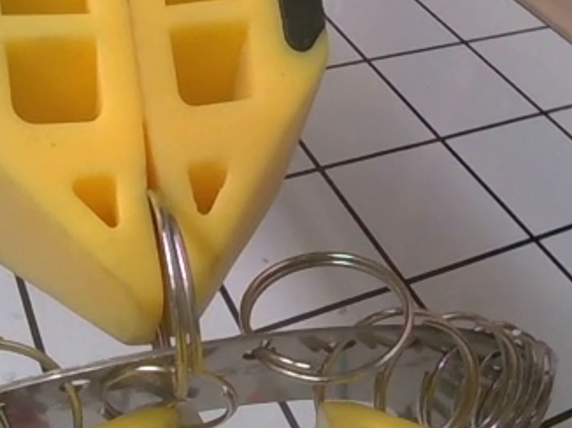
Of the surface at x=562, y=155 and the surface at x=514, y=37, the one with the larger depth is the surface at x=514, y=37.
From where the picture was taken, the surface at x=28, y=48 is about 0.077 m away.
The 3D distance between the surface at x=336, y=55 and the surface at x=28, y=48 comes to 0.496 m.
